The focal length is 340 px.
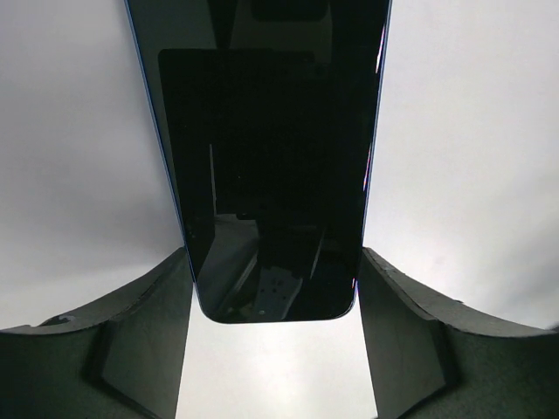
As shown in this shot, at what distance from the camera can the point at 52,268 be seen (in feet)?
0.435

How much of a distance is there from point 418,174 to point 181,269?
4.96 inches

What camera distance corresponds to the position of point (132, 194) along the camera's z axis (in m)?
0.127

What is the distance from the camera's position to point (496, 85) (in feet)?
0.523

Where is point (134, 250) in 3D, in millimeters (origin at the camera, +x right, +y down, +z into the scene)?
(-61, 15, 141)

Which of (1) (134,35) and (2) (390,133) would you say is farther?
(2) (390,133)

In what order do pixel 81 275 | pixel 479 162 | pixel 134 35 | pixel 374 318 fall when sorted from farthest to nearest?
pixel 479 162
pixel 81 275
pixel 374 318
pixel 134 35

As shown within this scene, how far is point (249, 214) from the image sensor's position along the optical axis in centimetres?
12.6

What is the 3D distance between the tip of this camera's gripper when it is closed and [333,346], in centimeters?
13.6

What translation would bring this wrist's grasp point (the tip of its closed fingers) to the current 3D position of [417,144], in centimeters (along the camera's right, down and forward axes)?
(6.6, -5.1, 1.4)

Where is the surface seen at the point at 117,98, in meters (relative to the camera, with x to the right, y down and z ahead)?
(-0.051, -0.036, 0.106)

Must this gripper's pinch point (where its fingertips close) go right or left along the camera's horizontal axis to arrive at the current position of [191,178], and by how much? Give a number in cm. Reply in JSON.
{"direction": "left", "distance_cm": 2.9}

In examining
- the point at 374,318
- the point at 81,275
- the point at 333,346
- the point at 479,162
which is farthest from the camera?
the point at 333,346

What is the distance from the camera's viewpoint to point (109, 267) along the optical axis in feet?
0.465

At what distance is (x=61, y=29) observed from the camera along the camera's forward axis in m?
0.092

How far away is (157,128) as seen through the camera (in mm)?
107

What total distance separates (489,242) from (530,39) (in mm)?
141

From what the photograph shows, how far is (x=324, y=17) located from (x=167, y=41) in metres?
0.044

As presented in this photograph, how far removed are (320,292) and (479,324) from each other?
8.8cm

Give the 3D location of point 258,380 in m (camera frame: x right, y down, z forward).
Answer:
(-0.016, 0.117, 0.242)

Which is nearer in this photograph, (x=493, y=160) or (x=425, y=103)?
(x=425, y=103)

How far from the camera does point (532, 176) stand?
21.5 cm

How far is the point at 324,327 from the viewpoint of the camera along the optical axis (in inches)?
9.11

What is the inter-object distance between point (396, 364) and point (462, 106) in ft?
0.408

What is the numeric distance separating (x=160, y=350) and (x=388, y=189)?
12.9cm

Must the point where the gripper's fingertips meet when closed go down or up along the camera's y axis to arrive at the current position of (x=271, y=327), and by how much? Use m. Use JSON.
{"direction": "down", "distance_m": 0.052}

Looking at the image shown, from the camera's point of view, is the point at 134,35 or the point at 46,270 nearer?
the point at 134,35
